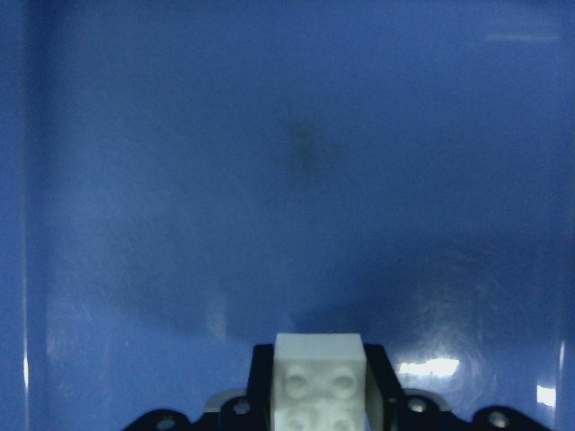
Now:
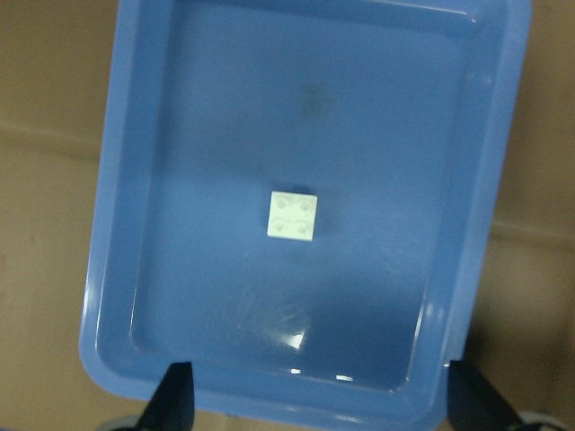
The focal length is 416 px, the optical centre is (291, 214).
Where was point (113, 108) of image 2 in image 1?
out of view
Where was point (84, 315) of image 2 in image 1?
out of view
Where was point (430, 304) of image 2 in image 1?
out of view
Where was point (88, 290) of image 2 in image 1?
out of view
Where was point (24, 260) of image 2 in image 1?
out of view
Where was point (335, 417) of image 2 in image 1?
out of view
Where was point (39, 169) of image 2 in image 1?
out of view
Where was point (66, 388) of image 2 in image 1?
out of view
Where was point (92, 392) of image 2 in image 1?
out of view
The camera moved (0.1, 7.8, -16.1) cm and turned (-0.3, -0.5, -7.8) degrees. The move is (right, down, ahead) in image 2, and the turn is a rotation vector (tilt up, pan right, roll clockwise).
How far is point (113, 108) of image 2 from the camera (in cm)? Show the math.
Same point in image 1: out of view, so can't triangulate
Depth: about 29.4 cm
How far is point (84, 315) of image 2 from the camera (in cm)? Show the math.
Same point in image 1: out of view, so can't triangulate
Depth: about 30.7 cm
